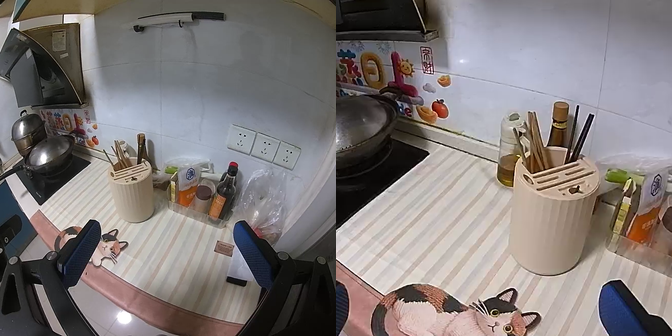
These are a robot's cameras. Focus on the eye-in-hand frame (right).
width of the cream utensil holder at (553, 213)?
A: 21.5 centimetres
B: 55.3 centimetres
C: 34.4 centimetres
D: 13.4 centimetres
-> D
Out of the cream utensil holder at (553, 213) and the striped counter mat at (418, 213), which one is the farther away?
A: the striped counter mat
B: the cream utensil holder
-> A
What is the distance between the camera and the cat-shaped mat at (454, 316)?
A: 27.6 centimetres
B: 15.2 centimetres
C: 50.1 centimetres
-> C
